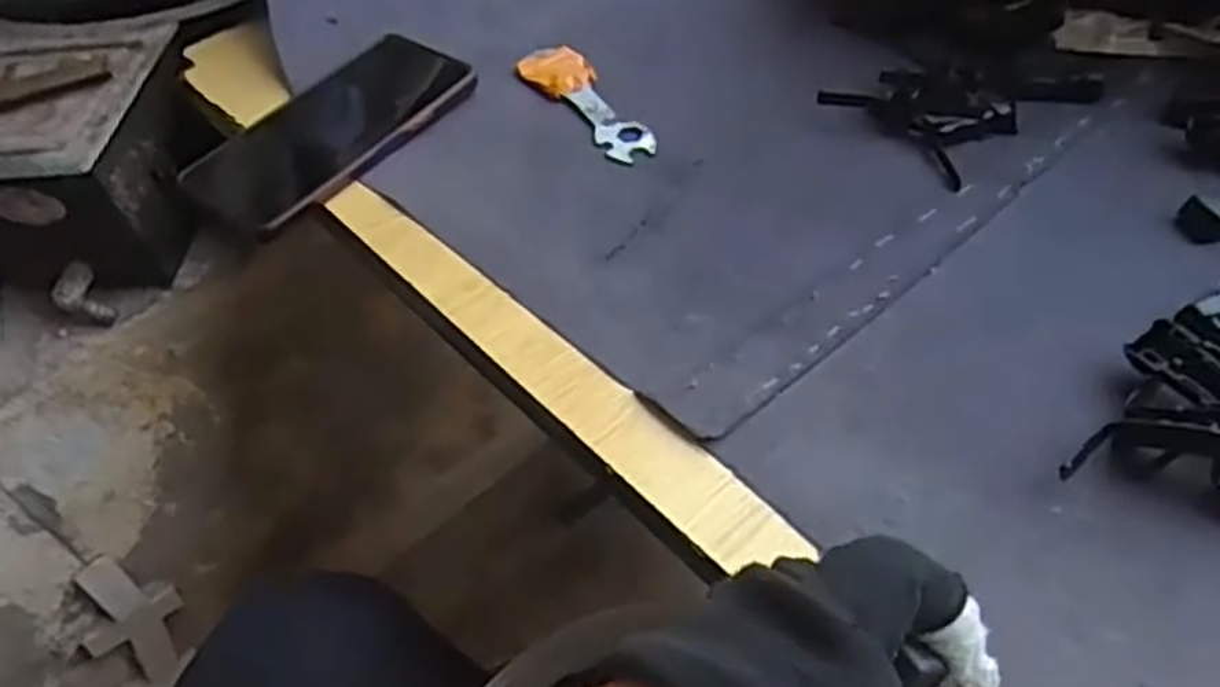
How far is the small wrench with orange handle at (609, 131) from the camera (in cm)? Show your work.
Opposite edges: (539, 49), (653, 155)
Real size ≈ 8.9 cm
Apparent size = √((653 - 539)² + (155 - 49)²) = 156 px
Focal length ≈ 940 px
Distance = focal length · real size / apparent size = 940 · 8.9 / 156 = 53.6 cm
